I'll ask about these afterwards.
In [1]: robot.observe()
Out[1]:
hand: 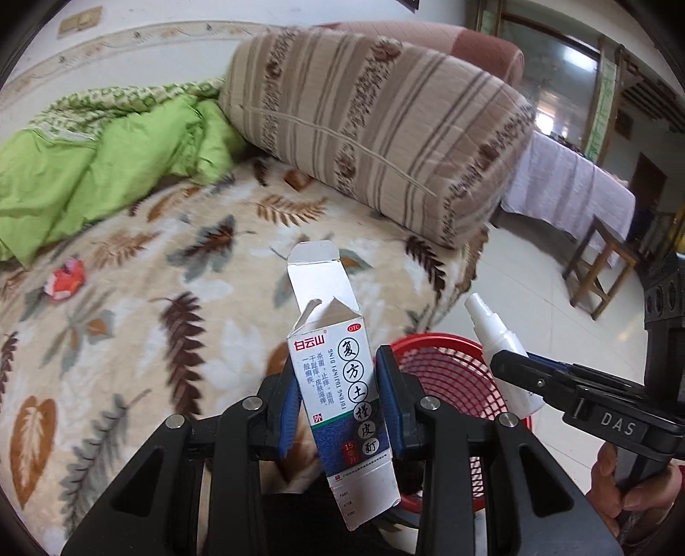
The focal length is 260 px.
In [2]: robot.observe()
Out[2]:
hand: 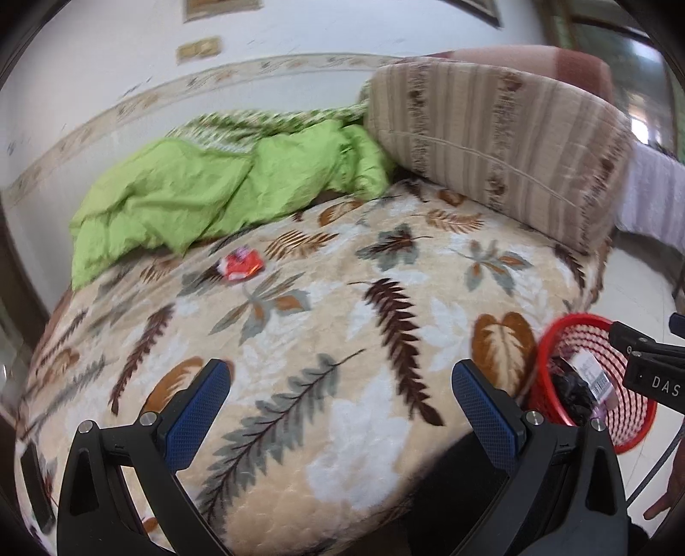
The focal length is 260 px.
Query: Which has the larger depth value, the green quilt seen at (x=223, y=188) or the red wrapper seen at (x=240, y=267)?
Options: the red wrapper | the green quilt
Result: the green quilt
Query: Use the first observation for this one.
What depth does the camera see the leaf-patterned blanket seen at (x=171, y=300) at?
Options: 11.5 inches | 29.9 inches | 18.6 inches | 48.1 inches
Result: 11.5 inches
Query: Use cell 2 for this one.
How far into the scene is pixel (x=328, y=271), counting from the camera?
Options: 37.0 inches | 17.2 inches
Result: 17.2 inches
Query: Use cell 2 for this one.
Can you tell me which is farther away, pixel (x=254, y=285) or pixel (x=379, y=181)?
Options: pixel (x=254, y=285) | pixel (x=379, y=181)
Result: pixel (x=379, y=181)
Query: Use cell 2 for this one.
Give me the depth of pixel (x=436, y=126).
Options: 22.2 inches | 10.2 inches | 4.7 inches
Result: 22.2 inches
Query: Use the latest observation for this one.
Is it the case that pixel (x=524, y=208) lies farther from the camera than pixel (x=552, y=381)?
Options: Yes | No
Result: Yes
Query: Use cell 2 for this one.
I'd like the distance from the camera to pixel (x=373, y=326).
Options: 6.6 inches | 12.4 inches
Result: 12.4 inches
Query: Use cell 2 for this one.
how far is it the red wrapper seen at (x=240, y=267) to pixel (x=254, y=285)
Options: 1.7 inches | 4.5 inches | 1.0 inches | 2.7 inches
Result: 2.7 inches
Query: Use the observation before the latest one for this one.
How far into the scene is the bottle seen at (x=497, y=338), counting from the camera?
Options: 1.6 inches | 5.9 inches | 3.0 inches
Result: 5.9 inches
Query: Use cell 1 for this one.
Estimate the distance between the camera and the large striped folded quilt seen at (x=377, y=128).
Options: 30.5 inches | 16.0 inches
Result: 16.0 inches
